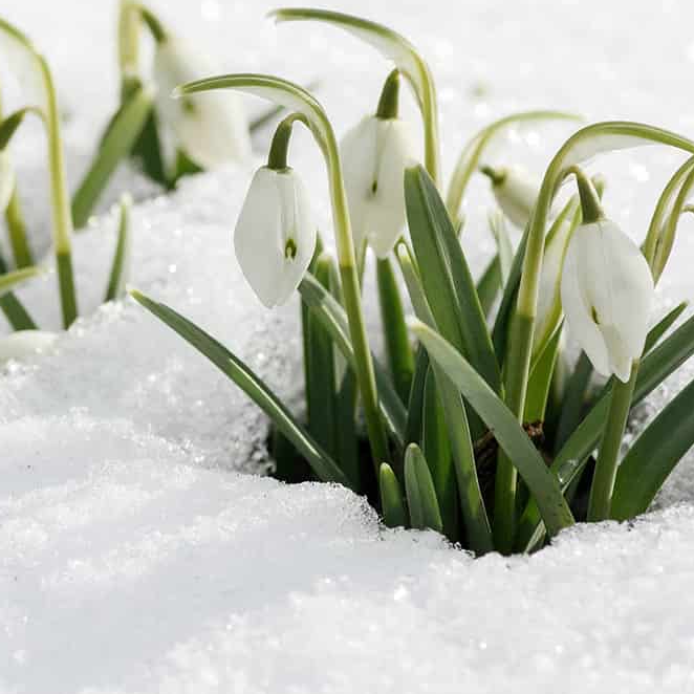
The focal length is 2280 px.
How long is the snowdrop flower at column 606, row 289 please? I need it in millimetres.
30 millimetres.
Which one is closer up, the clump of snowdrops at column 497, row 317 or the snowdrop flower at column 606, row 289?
The snowdrop flower.
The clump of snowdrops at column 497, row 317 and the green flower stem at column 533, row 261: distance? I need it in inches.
2 inches.
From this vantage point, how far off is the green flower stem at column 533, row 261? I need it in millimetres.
343 millimetres.
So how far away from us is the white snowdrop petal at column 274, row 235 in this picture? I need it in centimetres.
33 centimetres.
